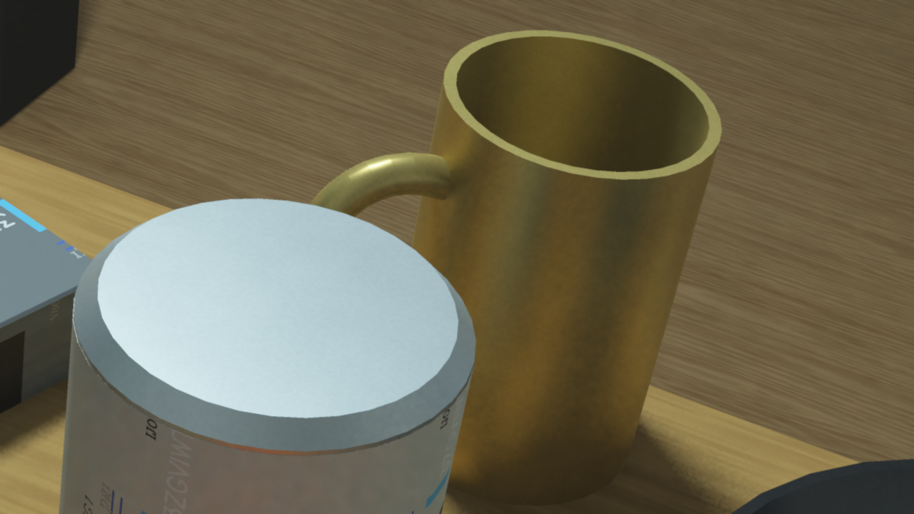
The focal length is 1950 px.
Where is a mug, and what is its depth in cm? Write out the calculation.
Position in the image: (553, 245)
Edge pixels: (311, 201), (671, 305)
Size in pixels = √((671 − 311)² + (305 − 201)²) = 375 px
Physical size ≈ 9.2 cm
Distance = focal length × physical size ÷ size in pixels = 1950 × 9.2 ÷ 375 = 47.8 cm
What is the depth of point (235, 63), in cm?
231.7
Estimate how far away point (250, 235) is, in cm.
37.1
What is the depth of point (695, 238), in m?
2.173
